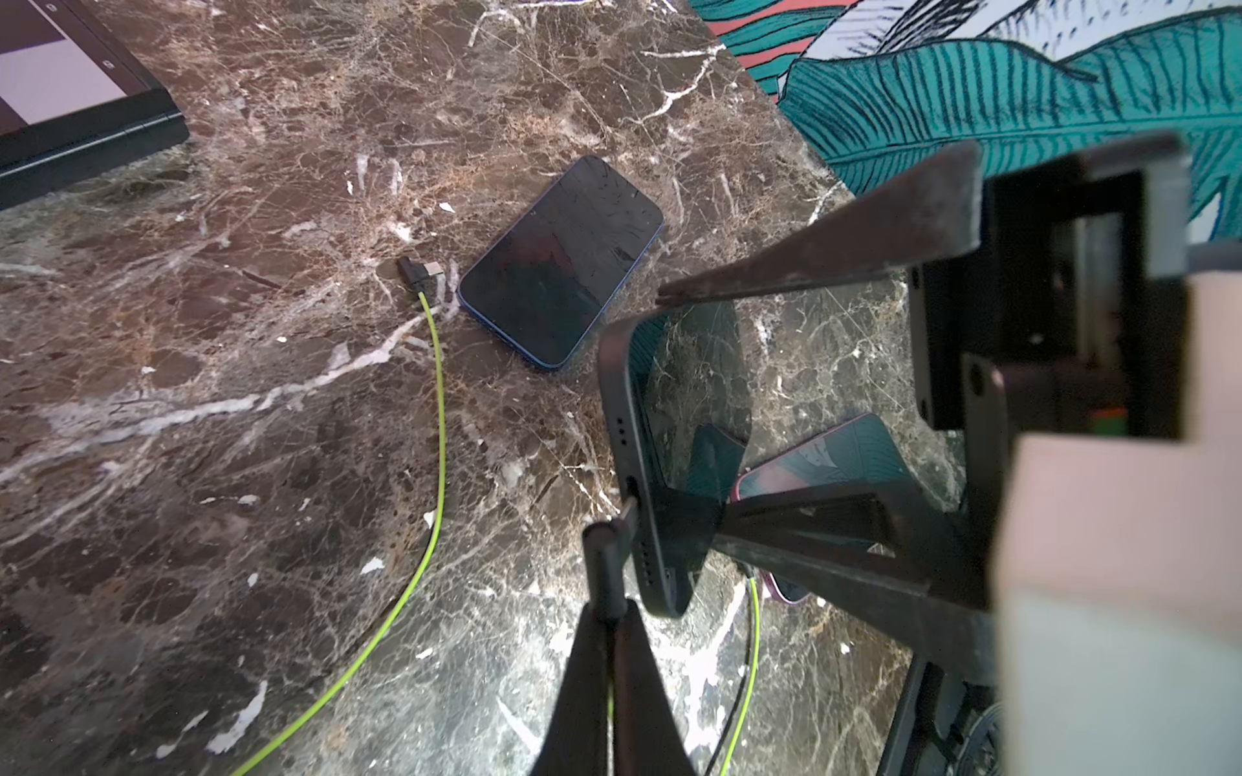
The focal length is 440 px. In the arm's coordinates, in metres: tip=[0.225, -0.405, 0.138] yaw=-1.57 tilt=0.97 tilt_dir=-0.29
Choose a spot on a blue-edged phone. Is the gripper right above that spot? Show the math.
Blue-edged phone: at (545, 279)
Going straight down, the gripper lands at: (506, 609)
Gap right in the picture ≈ 0.004 m
Gap up in the picture ≈ 0.162 m
Picture right, in the arm's axes = (cos(yaw), sin(yaw)) = (cos(-1.57), sin(-1.57)) = (0.001, -1.000)
Picture up, in the arm's axes = (-sin(yaw), cos(yaw)) = (1.000, 0.001)
Move = gap right × picture right + gap up × picture up = 0.004 × (0.001, -1.000) + 0.162 × (1.000, 0.001) = (0.162, -0.004) m
New position = tip + move = (0.225, -0.405) + (0.162, -0.004) = (0.387, -0.409) m
Length of the move = √(0.162² + (-0.004)²) = 0.162 m
Lined up (within 0.02 m)? 0.162 ≥ 0.02, so no
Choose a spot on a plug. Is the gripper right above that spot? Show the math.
Plug: at (420, 273)
Going straight down, the gripper lands at: (506, 609)
Gap right in the picture ≈ -0.062 m
Gap up in the picture ≈ 0.149 m
Picture right, in the arm's axes = (cos(yaw), sin(yaw)) = (cos(-1.57), sin(-1.57)) = (0.001, -1.000)
Picture up, in the arm's axes = (-sin(yaw), cos(yaw)) = (1.000, 0.001)
Move = gap right × picture right + gap up × picture up = -0.062 × (0.001, -1.000) + 0.149 × (1.000, 0.001) = (0.149, 0.062) m
New position = tip + move = (0.225, -0.405) + (0.149, 0.062) = (0.374, -0.343) m
Length of the move = √(0.149² + 0.062²) = 0.161 m
Lined up (within 0.02 m)? 0.161 ≥ 0.02, so no
